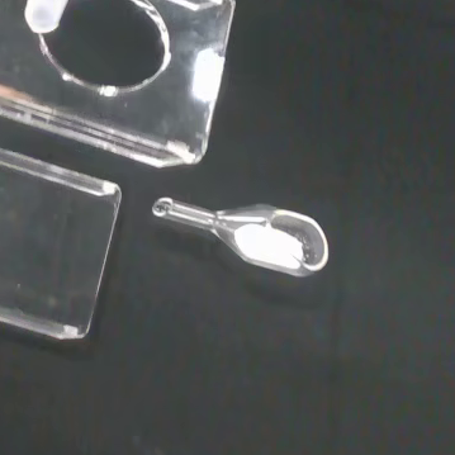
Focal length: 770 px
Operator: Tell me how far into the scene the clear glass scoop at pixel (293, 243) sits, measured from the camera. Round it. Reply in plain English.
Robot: I'd estimate 46 centimeters.
